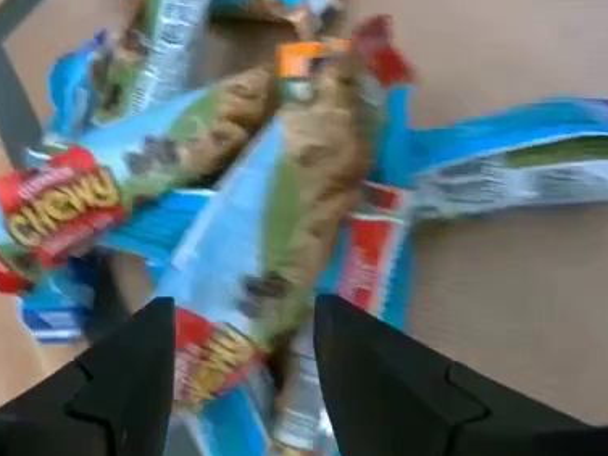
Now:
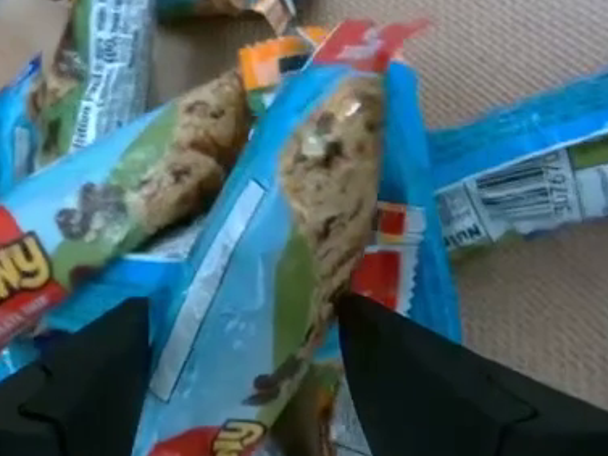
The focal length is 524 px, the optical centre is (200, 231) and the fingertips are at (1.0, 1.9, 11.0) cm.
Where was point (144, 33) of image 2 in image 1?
[201, 24]
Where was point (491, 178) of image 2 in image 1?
[448, 169]
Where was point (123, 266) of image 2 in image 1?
[172, 198]
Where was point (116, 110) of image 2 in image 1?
[171, 82]
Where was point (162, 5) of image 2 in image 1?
[214, 5]
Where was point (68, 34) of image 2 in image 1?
[139, 17]
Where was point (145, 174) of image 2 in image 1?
[194, 134]
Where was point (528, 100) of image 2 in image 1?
[482, 116]
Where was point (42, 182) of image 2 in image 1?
[113, 130]
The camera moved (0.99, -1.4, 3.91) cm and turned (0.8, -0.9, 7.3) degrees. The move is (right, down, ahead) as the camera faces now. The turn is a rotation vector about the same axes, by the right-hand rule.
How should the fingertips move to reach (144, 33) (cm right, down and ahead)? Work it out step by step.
Match in image 1: (201, 24)
Lens distortion: small
Corrected for the turn = (201, 24) rotated by (-0.8, 0.9, -7.3) degrees = (183, 33)
Disparity in x = 183 - 144 = 39 px
Pixels from centre = 183 - 200 = -17 px
Depth = (focal length * move right - pixels from centre * move ahead) / disparity = (524 * 0.99 - (-17) * 3.91) / 39 = (518.76 - (-66.47)) / 39 = 585.23 / 39 = 15.0 cm
Right of the camera = (x - centre x) * depth / focal length = (144 - 200) * 15.0 / 524 = -1.6 cm
Down from the camera = (y - centre y) * depth / focal length = (33 - 231) * 15.0 / 524 = -5.7 cm
From the fingertips = (right, down, depth) - fingertips = (-1.6, -5.7, 15.0) - (1.0, 1.9, 11.0) = (-2.6, -7.6, 4.0) cm
Between the fingers? no
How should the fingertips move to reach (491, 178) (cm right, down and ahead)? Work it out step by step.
Match in image 1: (448, 169)
Lens distortion: small
Corrected for the turn = (448, 169) rotated by (-0.8, 0.9, -7.3) degrees = (448, 144)
Disparity in x = 448 - 491 = -43 px
Pixels from centre = 448 - 200 = 248 px
Depth = (focal length * move right - pixels from centre * move ahead) / disparity = (524 * 0.99 - 248 * 3.91) / (-43) = (518.76 - 969.68) / (-43) = -450.92 / (-43) = 10.5 cm
Right of the camera = (x - centre x) * depth / focal length = (491 - 200) * 10.5 / 524 = 5.8 cm
Down from the camera = (y - centre y) * depth / focal length = (178 - 231) * 10.5 / 524 = -1.1 cm
From the fingertips = (right, down, depth) - fingertips = (5.8, -1.1, 10.5) - (1.0, 1.9, 11.0) = (4.8, -3.0, -0.5) cm
Between the fingers? no
